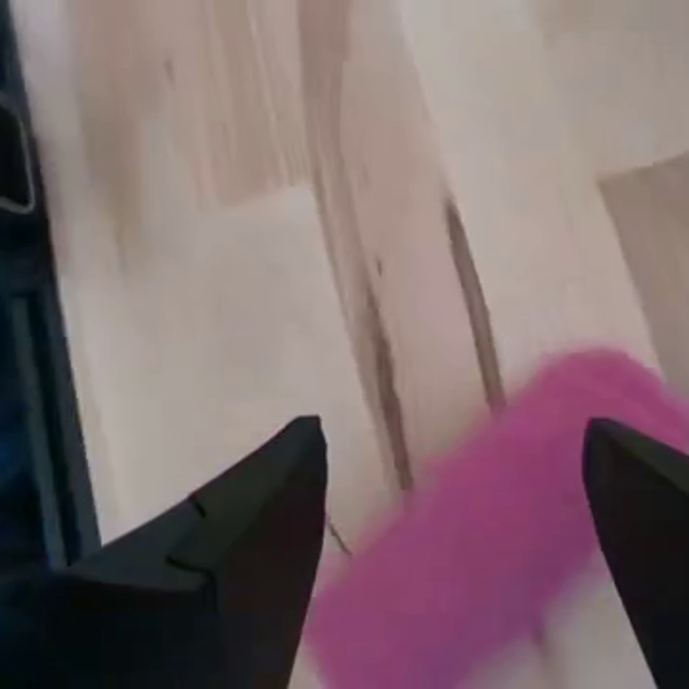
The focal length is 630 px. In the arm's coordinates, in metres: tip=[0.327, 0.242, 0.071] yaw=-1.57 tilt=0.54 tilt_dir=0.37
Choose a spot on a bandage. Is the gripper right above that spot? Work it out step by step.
Bandage: at (504, 517)
Spot straight below the gripper: (497, 443)
Offset right in the picture ≈ 0.002 m
Offset up in the picture ≈ -0.021 m
Picture right, in the arm's axes = (cos(yaw), sin(yaw)) = (cos(-1.57), sin(-1.57)) = (0.001, -1.000)
Picture up, in the arm's axes = (-sin(yaw), cos(yaw)) = (1.000, 0.001)
Move = offset right × picture right + offset up × picture up = 0.002 × (0.001, -1.000) + (-0.021) × (1.000, 0.001) = (-0.021, -0.002) m
New position = tip + move = (0.327, 0.242) + (-0.021, -0.002) = (0.306, 0.240) m
Length of the move = √((-0.021)² + (-0.002)²) = 0.021 m
Lined up (within 0.02 m)? 0.021 ≥ 0.02, so no
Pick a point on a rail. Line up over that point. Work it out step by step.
Rail: at (46, 385)
Spot straight below the gripper: (497, 443)
Offset right in the picture ≈ -0.155 m
Offset up in the picture ≈ 0.019 m
Picture right, in the arm's axes = (cos(yaw), sin(yaw)) = (cos(-1.57), sin(-1.57)) = (0.001, -1.000)
Picture up, in the arm's axes = (-sin(yaw), cos(yaw)) = (1.000, 0.001)
Move = offset right × picture right + offset up × picture up = -0.155 × (0.001, -1.000) + 0.019 × (1.000, 0.001) = (0.019, 0.155) m
New position = tip + move = (0.327, 0.242) + (0.019, 0.155) = (0.346, 0.397) m
Length of the move = √(0.019² + 0.155²) = 0.156 m
Already lined up (within 0.02 m)? 0.156 ≥ 0.02, so no
